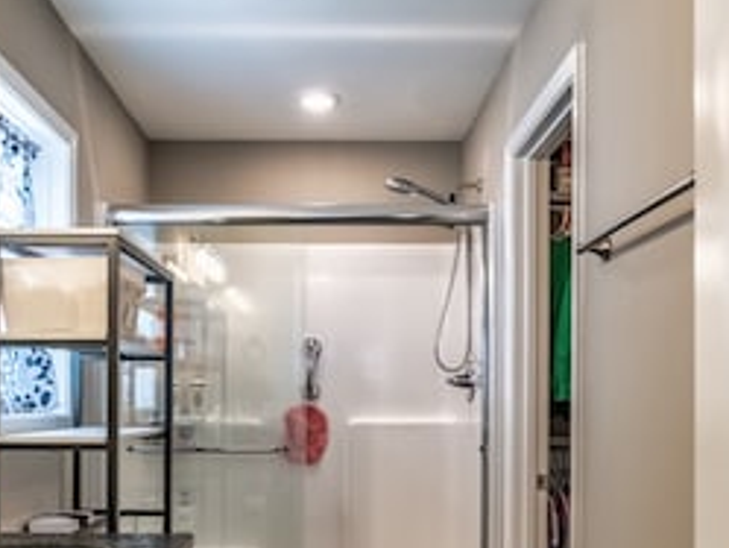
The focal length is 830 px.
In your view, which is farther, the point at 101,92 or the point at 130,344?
the point at 101,92

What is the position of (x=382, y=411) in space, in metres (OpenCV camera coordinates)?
(0.08, 0.64, 3.71)

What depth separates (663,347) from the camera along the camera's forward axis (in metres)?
1.58

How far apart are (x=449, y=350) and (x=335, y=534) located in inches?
38.2

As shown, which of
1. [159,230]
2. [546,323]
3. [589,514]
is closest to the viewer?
[589,514]

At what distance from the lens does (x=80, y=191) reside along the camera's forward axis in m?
2.81

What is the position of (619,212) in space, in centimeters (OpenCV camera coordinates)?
(54, -12, 185)

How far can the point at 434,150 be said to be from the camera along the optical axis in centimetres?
383

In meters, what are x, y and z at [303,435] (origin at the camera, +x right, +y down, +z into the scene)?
(-0.27, 0.70, 3.48)

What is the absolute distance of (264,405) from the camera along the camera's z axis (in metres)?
3.39

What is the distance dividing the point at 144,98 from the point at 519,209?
1.51 meters

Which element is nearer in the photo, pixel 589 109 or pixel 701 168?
pixel 701 168

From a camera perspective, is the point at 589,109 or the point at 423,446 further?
the point at 423,446

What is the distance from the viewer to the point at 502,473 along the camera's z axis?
2.85 m

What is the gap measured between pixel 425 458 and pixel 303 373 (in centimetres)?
71

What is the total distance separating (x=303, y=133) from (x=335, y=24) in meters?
1.03

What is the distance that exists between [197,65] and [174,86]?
23 cm

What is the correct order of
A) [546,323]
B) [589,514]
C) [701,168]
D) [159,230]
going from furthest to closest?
1. [159,230]
2. [546,323]
3. [589,514]
4. [701,168]

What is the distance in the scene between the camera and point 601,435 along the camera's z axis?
192 centimetres

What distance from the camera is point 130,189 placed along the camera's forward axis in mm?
3473

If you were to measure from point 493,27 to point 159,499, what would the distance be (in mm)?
2046

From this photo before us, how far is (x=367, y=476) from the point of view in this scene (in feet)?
11.9

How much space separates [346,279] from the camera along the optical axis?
382cm
